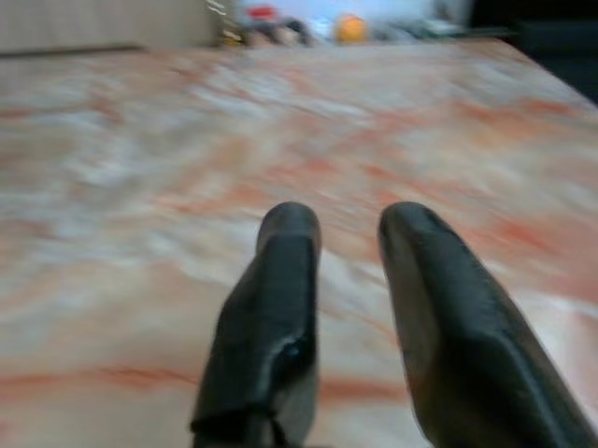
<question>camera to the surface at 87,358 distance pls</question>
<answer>About 20.6cm.</answer>
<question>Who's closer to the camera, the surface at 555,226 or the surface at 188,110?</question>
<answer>The surface at 555,226.</answer>
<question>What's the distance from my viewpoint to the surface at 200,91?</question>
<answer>About 58.0cm.</answer>
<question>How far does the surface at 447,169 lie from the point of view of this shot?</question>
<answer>About 34.2cm.</answer>
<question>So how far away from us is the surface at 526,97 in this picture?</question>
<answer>About 47.6cm.</answer>
